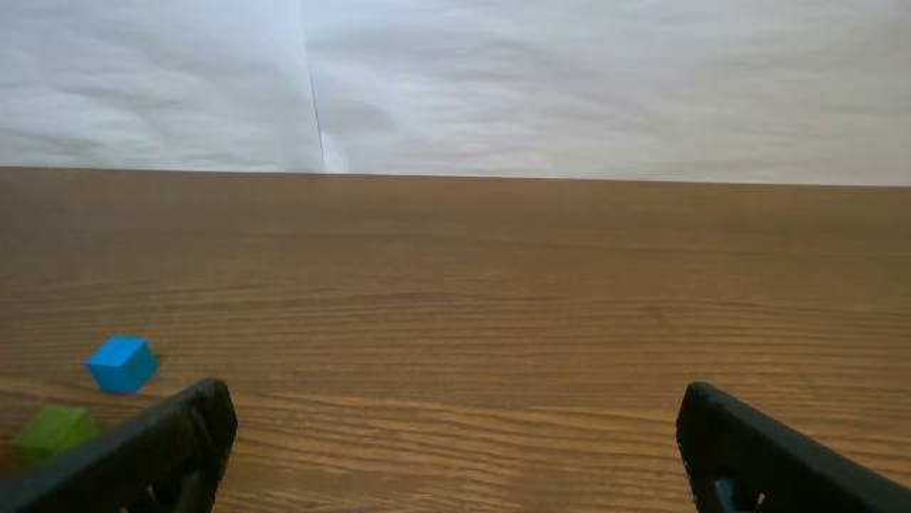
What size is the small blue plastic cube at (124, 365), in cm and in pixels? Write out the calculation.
Real size ≈ 3.7 cm
Opposite edges: (106, 345), (142, 385)
Size in pixels = √((142 - 106)² + (385 - 345)²) = 54 px
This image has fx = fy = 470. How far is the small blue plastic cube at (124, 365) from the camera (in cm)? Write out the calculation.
Distance from the camera = focal length · real size / size in pixels = 470 · 3.7 / 54 = 32.2 cm
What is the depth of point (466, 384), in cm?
33.0
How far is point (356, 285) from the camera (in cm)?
42.9
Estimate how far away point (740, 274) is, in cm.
44.2
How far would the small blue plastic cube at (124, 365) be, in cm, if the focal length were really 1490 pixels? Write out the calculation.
Distance from the camera = focal length · real size / size in pixels = 1490 · 3.7 / 54 = 102.1 cm
